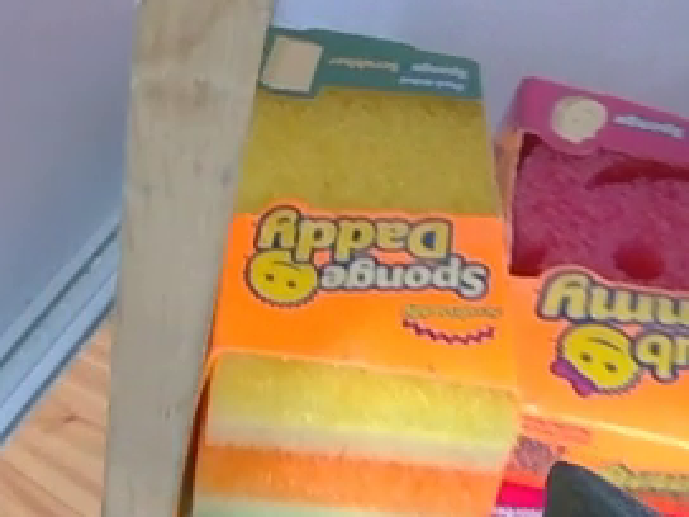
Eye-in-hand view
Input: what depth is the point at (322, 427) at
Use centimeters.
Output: 24.3 cm
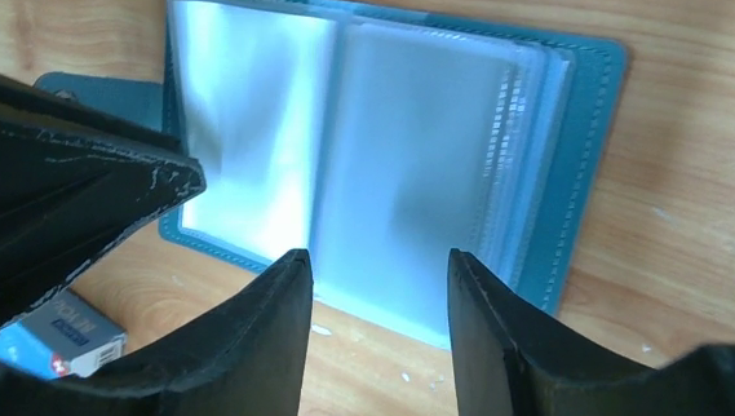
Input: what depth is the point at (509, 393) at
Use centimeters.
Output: 7.6 cm
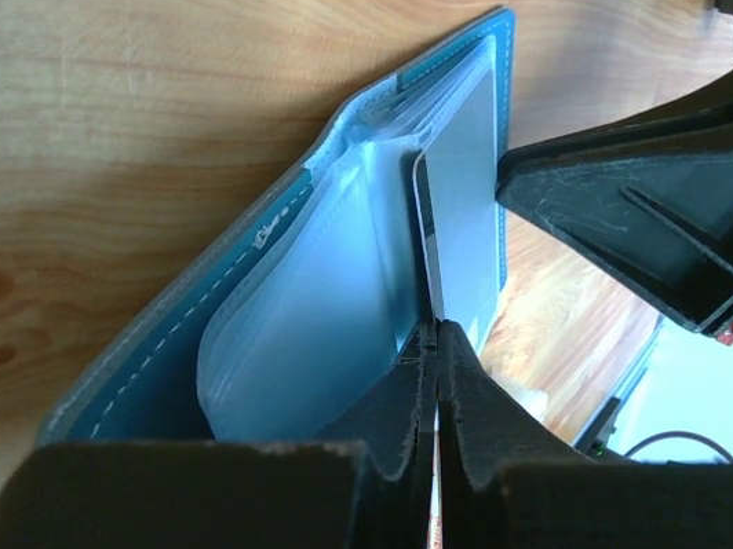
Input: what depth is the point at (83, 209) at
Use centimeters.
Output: 9.4 cm
